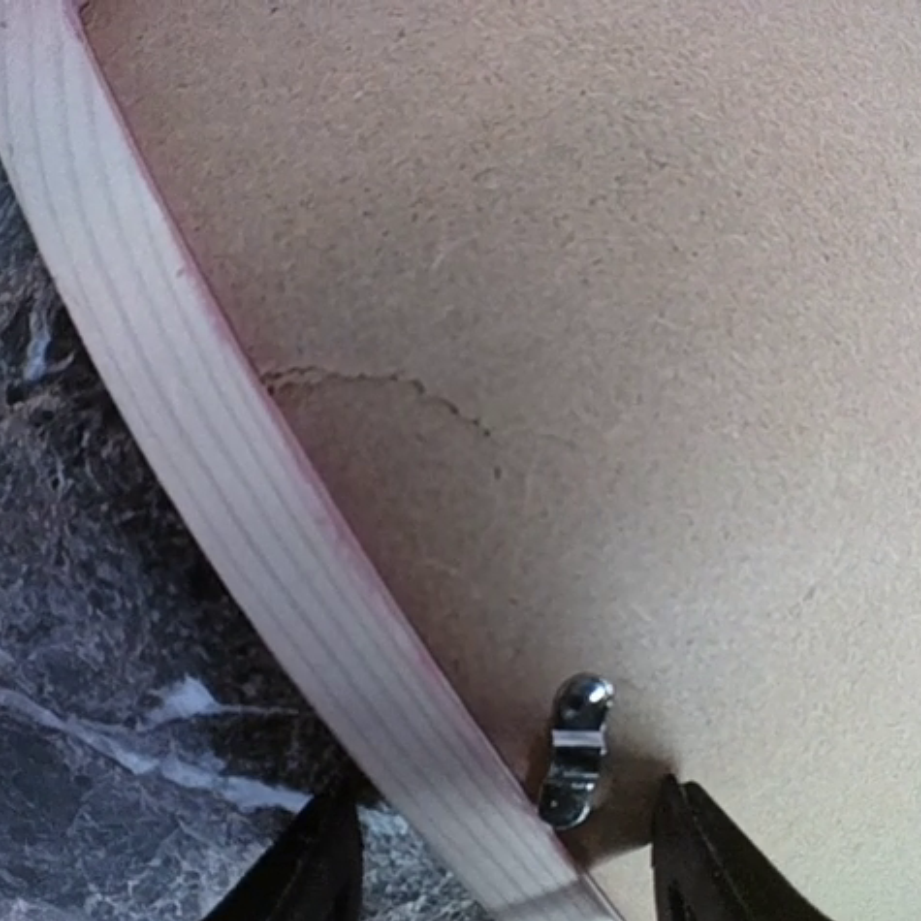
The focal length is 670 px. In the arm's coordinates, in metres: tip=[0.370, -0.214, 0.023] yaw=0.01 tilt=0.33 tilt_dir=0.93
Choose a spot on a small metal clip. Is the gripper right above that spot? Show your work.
Small metal clip: pixel (582, 702)
Where the gripper would land: (506, 820)
Error right in the image: about 0.011 m
Error up in the image: about 0.020 m
Image right, in the arm's axes = (cos(yaw), sin(yaw)) = (cos(0.01), sin(0.01)) = (1.000, 0.010)
Image up, in the arm's axes = (-sin(yaw), cos(yaw)) = (-0.010, 1.000)
Move = error right * image right + error up * image up = 0.011 * (1.000, 0.010) + 0.020 * (-0.010, 1.000) = (0.011, 0.020) m
New position = tip + move = (0.370, -0.214) + (0.011, 0.020) = (0.381, -0.194) m
Distance to move = sqrt(0.011^2 + 0.020^2) = 0.023 m
Lined up (within 0.02 m)? 0.023 >= 0.02, so no
